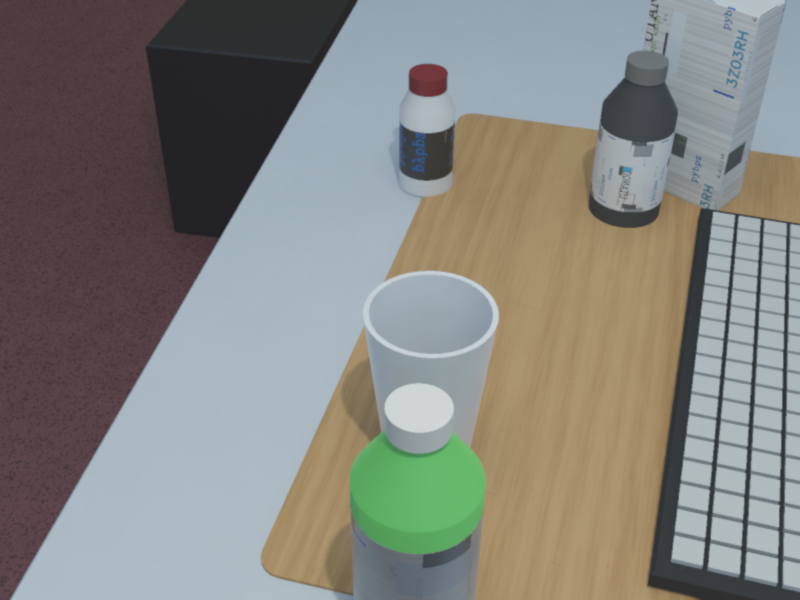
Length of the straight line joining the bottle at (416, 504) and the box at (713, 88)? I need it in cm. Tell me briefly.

Just about 46.7 centimeters.

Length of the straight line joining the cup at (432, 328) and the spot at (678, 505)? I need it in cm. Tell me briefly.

Just about 17.1 centimeters.

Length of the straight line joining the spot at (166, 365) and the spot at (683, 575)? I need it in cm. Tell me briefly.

Just about 35.3 centimeters.

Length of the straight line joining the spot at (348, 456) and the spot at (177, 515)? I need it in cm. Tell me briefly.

Just about 10.6 centimeters.

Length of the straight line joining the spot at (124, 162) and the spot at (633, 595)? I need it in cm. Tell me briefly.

Just about 185.5 centimeters.

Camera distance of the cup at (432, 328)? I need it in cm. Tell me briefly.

62.7 centimeters, roughly.

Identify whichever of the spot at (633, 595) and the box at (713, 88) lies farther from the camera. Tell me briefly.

Probably the box at (713, 88).

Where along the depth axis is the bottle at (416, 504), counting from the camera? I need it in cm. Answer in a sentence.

It's roughly 46.7 centimeters from the lens.

